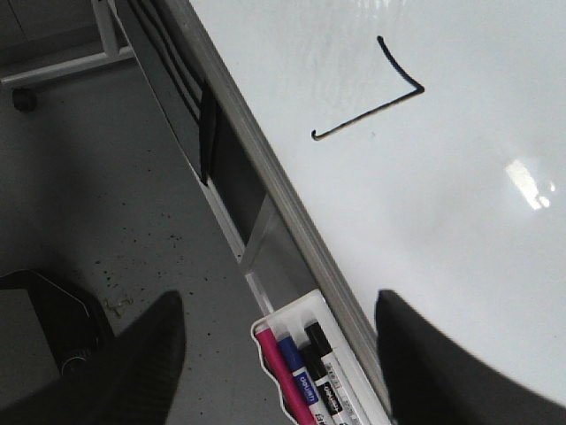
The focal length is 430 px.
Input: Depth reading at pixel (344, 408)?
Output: about 39.7 cm
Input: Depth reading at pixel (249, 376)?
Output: about 101.8 cm
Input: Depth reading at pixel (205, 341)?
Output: about 102.9 cm
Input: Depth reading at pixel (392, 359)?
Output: about 10.2 cm
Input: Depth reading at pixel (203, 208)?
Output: about 115.4 cm
